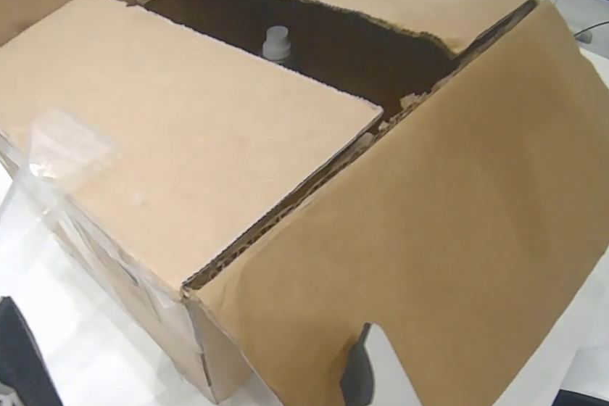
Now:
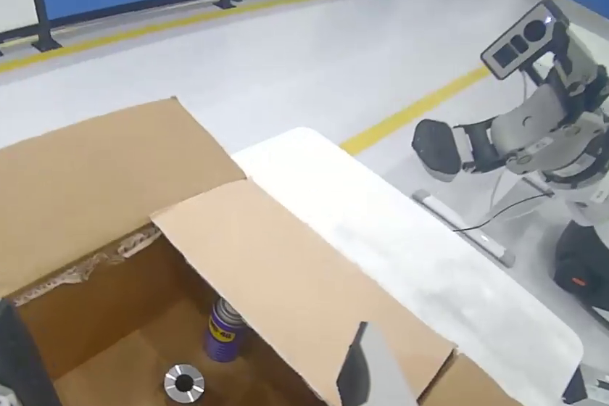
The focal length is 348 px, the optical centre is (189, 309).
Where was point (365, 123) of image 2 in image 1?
hidden
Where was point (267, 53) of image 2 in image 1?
out of view
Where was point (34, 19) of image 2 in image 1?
hidden
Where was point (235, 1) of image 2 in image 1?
out of view
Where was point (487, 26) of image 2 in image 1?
out of view
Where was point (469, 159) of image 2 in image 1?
out of view
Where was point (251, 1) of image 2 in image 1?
out of view
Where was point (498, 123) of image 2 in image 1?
out of view
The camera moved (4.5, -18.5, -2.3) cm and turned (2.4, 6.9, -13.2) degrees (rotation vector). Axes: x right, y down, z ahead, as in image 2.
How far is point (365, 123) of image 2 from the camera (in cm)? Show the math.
Same point in image 1: hidden, so can't triangulate
Estimated depth ≈ 180.5 cm
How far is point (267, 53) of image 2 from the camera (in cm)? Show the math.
Same point in image 1: out of view, so can't triangulate
Estimated depth ≈ 212.7 cm
